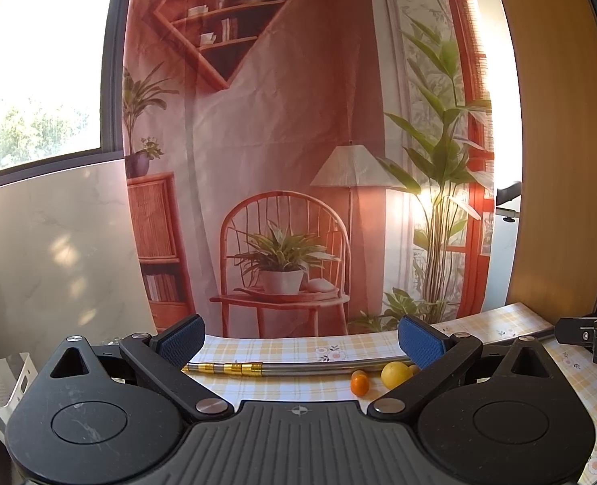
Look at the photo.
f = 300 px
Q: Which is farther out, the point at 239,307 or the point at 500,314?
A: point at 239,307
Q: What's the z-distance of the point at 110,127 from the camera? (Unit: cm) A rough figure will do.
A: 112
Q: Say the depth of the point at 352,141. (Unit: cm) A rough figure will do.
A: 83
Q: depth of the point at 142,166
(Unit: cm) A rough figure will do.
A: 90
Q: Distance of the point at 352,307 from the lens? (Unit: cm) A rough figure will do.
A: 99
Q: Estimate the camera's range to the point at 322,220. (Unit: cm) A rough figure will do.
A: 91
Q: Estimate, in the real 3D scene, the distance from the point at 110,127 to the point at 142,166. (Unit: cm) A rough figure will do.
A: 49
